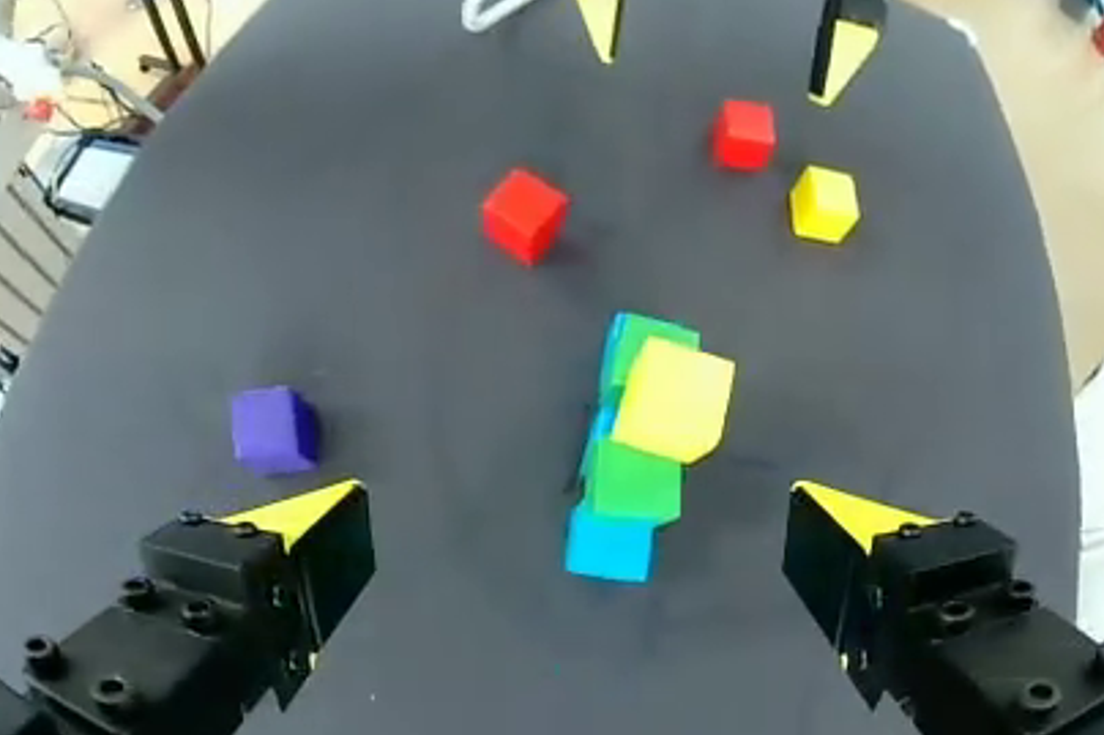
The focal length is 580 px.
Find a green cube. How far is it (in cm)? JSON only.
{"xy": [632, 484], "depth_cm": 19.1}
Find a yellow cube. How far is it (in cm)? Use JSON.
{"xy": [676, 392], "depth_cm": 18.0}
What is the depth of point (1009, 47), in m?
2.204
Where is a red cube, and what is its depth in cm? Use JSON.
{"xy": [523, 211], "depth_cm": 27.7}
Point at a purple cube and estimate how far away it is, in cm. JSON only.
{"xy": [274, 430], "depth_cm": 20.5}
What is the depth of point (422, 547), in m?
0.221
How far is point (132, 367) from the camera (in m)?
0.230
